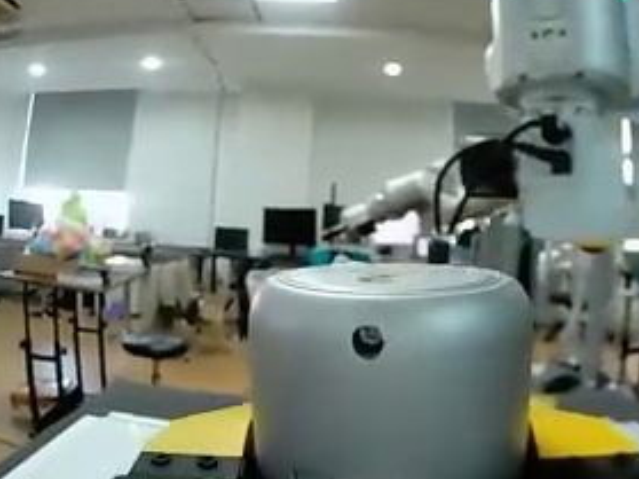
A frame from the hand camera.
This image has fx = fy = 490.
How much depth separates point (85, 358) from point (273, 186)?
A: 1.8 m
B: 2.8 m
A

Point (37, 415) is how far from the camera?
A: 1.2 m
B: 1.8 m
B

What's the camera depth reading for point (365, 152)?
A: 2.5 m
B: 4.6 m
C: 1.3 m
B

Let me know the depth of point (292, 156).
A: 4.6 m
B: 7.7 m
A

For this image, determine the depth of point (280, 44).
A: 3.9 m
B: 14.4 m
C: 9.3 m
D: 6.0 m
A

